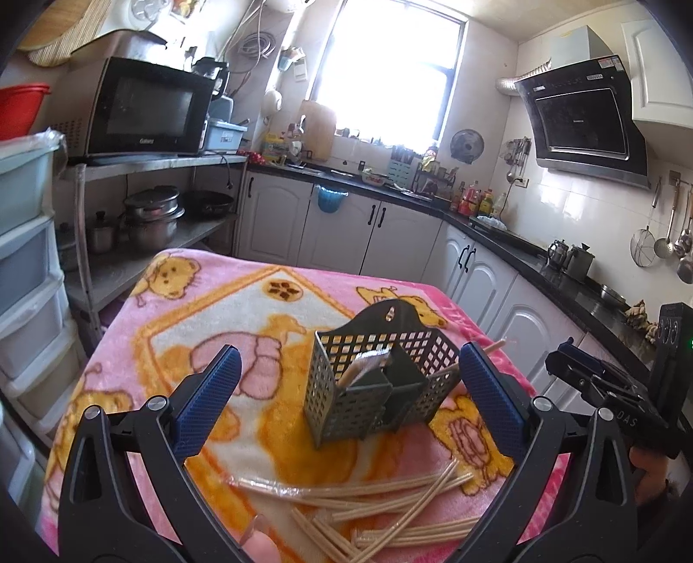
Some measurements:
Question: What's the distance to the spot at <170, 351> from the camera position? Report lengths in centimeters. No need to be exact.
Answer: 32

Question: What's the distance between the spot at <380, 332> and the spot at <298, 398>? Report lengths in centimeters. No need to be exact.
Answer: 14

Question: Where in the image do you see a pink bear-print blanket, and how far from the camera (in centimeters)? Answer "null" if you can't see it.
Answer: <260, 312>, 48cm

Question: Does this frame include the dark perforated utensil holder? Reply YES or NO.
Answer: YES

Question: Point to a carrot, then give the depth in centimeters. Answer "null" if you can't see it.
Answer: null

